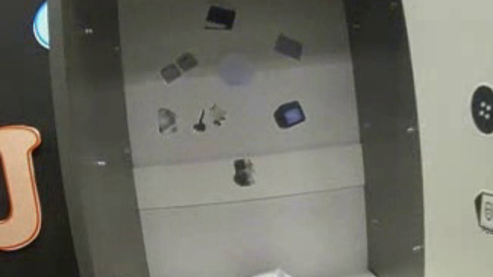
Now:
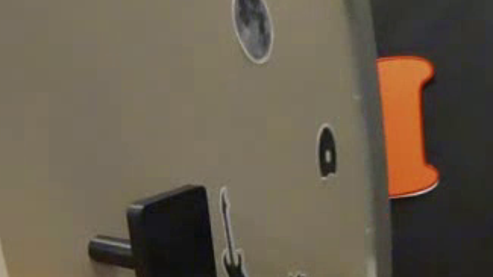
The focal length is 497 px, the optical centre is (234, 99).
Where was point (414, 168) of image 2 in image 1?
hidden
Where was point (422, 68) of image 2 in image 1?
hidden
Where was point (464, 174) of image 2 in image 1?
hidden
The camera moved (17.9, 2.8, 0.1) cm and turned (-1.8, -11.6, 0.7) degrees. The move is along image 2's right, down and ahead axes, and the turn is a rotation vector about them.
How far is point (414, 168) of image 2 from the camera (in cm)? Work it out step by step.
In image 1: hidden, so can't triangulate
Depth by eye ≈ 81.4 cm
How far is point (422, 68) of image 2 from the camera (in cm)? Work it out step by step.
In image 1: hidden, so can't triangulate
Depth by eye ≈ 81.1 cm
